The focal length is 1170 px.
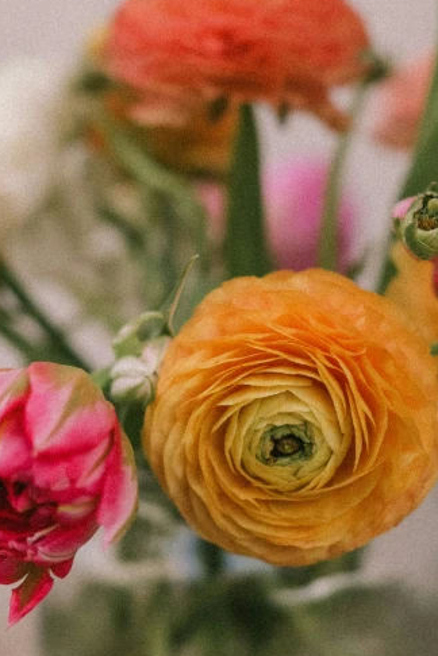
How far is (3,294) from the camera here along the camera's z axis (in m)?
0.51

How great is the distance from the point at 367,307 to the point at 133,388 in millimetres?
55

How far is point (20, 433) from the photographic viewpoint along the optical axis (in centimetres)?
24

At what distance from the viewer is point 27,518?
244 mm

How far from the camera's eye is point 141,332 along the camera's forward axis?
298 millimetres

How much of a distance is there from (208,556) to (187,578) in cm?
1

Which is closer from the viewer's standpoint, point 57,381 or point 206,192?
point 57,381

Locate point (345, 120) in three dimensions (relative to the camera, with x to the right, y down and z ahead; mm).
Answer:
(45, -74, 410)

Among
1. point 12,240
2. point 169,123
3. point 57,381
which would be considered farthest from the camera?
point 12,240

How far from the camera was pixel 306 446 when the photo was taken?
0.26 m

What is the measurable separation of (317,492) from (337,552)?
24mm

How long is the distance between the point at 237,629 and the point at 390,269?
0.49ft

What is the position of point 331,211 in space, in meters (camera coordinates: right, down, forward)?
(0.04, -0.04, 0.41)

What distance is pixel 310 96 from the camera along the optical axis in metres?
0.39

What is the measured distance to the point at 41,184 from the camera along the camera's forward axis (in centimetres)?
45

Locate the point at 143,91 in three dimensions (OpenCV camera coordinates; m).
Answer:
(-0.03, -0.08, 0.39)

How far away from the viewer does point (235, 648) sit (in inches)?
16.5

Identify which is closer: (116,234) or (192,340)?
(192,340)

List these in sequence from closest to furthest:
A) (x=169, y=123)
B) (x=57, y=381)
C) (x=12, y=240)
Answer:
1. (x=57, y=381)
2. (x=169, y=123)
3. (x=12, y=240)

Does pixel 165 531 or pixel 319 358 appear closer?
pixel 319 358

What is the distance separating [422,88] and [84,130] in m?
0.14

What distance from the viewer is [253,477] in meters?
0.26

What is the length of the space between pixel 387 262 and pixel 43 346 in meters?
0.14
